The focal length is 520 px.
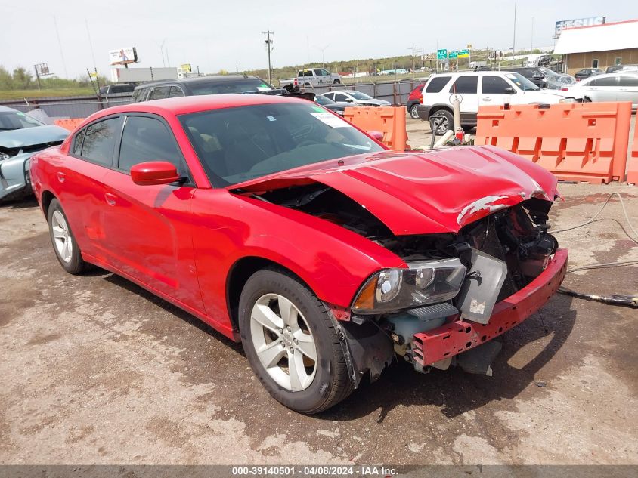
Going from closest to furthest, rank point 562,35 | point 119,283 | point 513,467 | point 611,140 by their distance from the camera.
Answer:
point 513,467 < point 119,283 < point 611,140 < point 562,35

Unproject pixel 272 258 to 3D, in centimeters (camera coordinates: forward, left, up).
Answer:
(266, 24, -10)

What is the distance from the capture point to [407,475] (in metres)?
2.34

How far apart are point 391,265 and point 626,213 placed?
195 inches

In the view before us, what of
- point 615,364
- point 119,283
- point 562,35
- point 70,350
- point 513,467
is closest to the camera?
point 513,467

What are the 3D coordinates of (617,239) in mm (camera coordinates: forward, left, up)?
(5260, -3030, -8)

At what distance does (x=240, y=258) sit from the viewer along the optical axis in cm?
288

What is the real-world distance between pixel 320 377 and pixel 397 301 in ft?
1.90

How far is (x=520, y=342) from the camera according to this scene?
11.3 feet

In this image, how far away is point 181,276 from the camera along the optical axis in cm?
342

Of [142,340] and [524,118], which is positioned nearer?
[142,340]

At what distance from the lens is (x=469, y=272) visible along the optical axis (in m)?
2.65

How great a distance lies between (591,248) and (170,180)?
4086 mm

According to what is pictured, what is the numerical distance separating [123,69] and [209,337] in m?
58.2

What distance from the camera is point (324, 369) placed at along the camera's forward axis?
2564 millimetres

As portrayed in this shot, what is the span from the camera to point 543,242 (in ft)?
11.1

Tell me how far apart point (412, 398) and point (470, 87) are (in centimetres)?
1432

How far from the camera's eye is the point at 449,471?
2.34 m

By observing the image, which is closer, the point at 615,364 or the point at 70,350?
the point at 615,364

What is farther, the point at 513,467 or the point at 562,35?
the point at 562,35

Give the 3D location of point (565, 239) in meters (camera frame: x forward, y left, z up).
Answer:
(5.43, -2.58, 0.00)

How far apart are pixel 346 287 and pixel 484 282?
0.73m

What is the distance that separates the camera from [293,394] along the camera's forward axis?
2.80m
